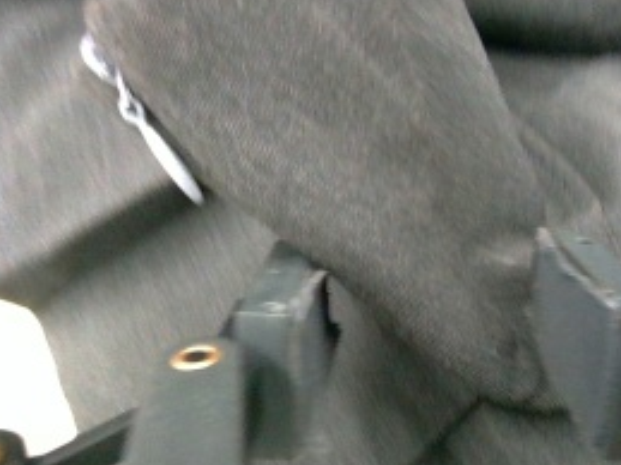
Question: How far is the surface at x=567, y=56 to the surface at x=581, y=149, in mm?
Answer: 43 millimetres

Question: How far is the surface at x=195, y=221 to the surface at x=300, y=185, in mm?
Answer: 79 millimetres

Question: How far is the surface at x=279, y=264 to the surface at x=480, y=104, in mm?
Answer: 47 millimetres

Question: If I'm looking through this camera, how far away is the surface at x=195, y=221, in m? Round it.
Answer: 0.16 metres

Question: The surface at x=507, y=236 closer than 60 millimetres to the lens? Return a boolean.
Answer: false

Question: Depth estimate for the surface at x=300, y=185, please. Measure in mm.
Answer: 93 millimetres

